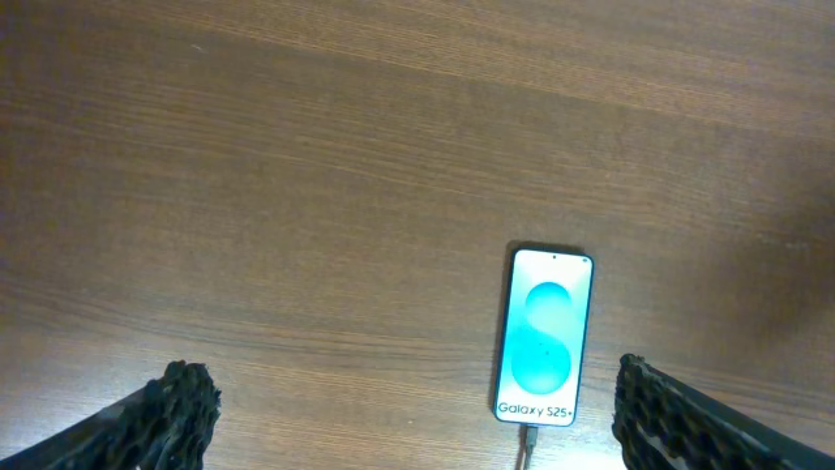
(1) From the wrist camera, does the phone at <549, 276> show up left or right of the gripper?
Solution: Right.
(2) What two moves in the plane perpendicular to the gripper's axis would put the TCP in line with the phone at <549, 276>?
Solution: 0.119 m right, 0.128 m down.
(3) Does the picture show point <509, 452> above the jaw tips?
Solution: No.
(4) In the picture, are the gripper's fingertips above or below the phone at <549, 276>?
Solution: Below.
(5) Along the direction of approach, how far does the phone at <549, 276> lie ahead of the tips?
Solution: 0.256 m.
